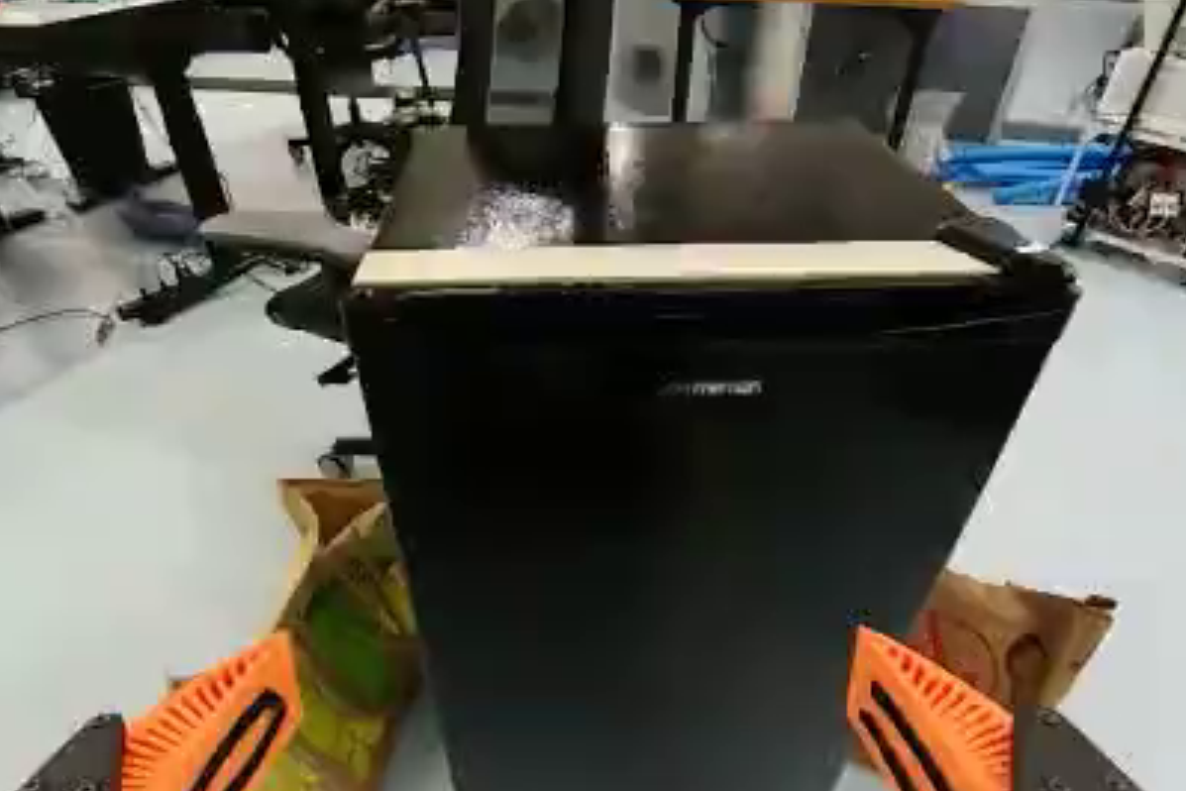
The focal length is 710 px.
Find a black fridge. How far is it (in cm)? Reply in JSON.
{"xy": [700, 376], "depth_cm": 46.9}
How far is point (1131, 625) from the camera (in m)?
1.23
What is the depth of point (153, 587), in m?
1.31
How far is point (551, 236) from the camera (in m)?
0.51
